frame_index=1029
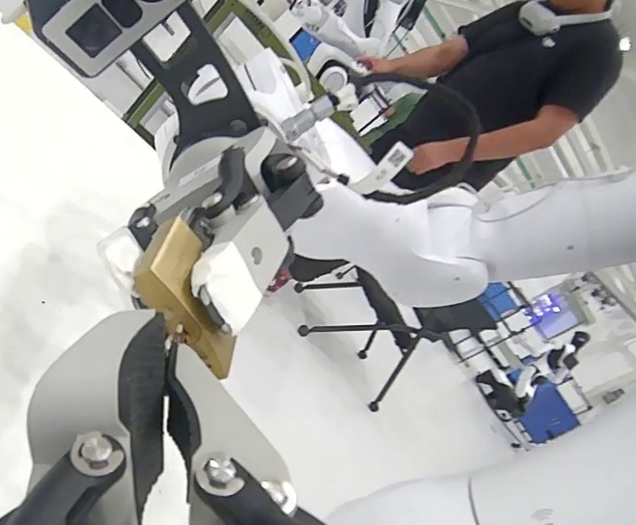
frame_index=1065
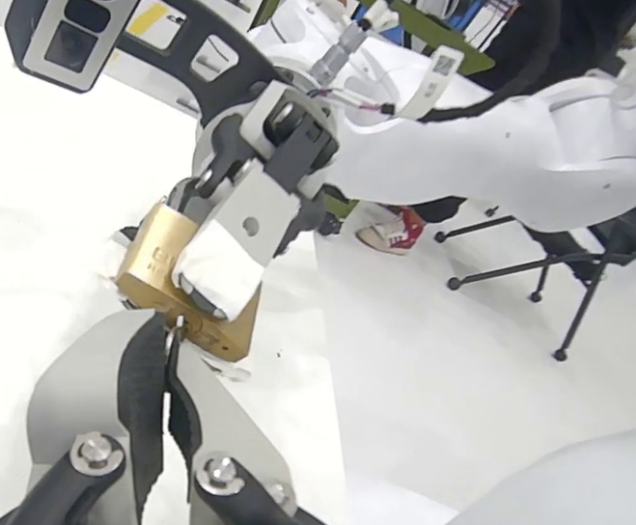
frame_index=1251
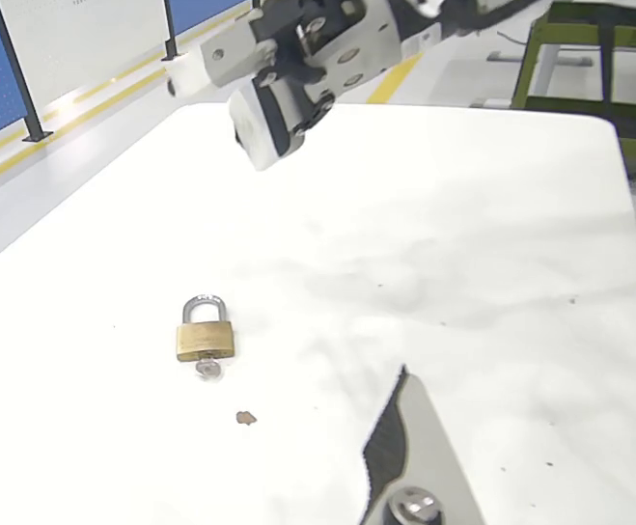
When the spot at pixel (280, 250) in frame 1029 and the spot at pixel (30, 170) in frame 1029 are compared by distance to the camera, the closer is the spot at pixel (280, 250) in frame 1029.
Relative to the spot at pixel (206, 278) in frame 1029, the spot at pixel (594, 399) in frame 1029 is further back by 506 centimetres.
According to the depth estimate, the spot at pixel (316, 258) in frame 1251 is 46 centimetres from the camera.
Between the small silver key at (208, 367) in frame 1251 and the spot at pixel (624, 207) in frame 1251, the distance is 42 centimetres.
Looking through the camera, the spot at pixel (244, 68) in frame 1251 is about 26 centimetres away.
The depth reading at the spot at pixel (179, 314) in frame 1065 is 12 centimetres.
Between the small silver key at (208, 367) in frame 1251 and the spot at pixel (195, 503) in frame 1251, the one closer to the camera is the spot at pixel (195, 503) in frame 1251.
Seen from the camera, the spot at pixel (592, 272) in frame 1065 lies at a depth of 259 centimetres.
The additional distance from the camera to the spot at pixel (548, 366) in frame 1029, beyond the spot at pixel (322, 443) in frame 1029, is 323 centimetres.
